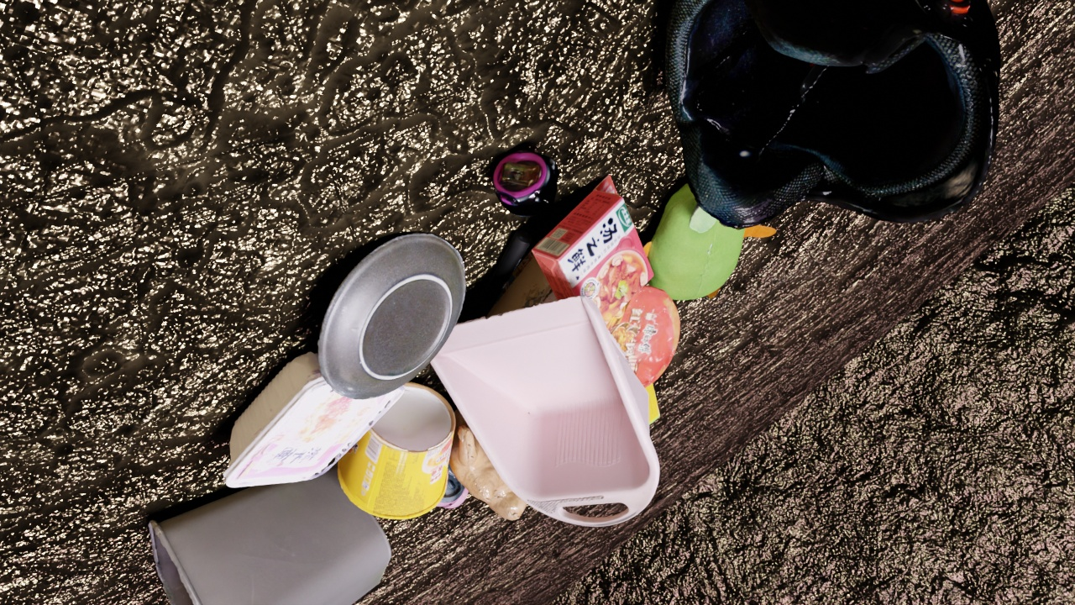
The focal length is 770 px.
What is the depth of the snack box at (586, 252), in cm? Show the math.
Opposite edges: (554, 295), (632, 220)
True span across the line of sight: about 11.4 cm
Apparent span = sqrt((632 - 554)^2 + (295 - 220)^2) = 108 px
Distance from the camera = focal length * true span / apparent span = 770 * 11.4 / 108 = 81.3 cm
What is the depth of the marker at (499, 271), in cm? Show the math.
Opposite edges: (528, 233), (467, 318)
True span across the line of sight: about 11.4 cm
Apparent span = sqrt((528 - 467)^2 + (318 - 233)^2) = 105 px
Distance from the camera = focal length * true span / apparent span = 770 * 11.4 / 105 = 83.6 cm
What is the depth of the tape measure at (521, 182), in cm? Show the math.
Opposite edges: (492, 180), (557, 180)
True span across the line of sight: about 5.9 cm
Apparent span = 557 - 492 = 65 px
Distance from the camera = focal length * true span / apparent span = 770 * 5.9 / 65 = 69.9 cm
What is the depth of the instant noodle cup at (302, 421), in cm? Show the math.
Opposite edges: (226, 484), (401, 388)
True span across the line of sight: about 21.0 cm
Apparent span = sqrt((401 - 226)^2 + (484 - 388)^2) = 200 px
Distance from the camera = focal length * true span / apparent span = 770 * 21.0 / 200 = 80.8 cm
